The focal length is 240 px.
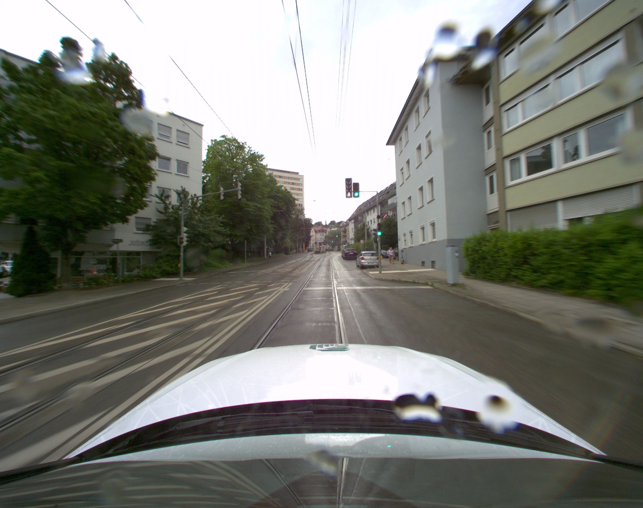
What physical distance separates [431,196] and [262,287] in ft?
44.0

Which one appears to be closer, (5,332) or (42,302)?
(5,332)

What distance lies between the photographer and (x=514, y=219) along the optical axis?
39.6 feet

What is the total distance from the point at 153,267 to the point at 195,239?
5.51 m

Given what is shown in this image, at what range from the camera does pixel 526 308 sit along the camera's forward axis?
20.1ft

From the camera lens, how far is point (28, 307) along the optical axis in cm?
925

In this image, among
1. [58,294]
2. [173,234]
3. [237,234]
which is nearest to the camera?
[58,294]

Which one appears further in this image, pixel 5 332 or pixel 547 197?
pixel 547 197

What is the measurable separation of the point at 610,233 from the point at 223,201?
18.4m

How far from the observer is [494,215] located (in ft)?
46.7

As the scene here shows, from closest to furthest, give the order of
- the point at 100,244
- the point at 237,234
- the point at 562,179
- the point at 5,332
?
the point at 5,332, the point at 562,179, the point at 100,244, the point at 237,234

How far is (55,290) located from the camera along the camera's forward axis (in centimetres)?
1364

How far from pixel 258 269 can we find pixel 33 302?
1626 cm

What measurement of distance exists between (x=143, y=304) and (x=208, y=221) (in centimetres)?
1283

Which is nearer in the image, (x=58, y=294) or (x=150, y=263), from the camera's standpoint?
(x=58, y=294)

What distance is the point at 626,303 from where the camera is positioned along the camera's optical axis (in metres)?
5.75

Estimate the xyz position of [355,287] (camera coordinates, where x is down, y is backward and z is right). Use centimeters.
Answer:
(156, -1097, 133)

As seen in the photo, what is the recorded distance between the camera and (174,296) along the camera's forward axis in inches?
404

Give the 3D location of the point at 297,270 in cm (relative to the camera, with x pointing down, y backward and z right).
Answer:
(156, -2137, -258)

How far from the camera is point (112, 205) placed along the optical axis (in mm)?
12956

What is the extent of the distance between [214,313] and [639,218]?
39.6ft

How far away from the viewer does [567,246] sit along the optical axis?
715 cm

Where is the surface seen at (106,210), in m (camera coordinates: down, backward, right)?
(-2.16, -12.43, -11.35)
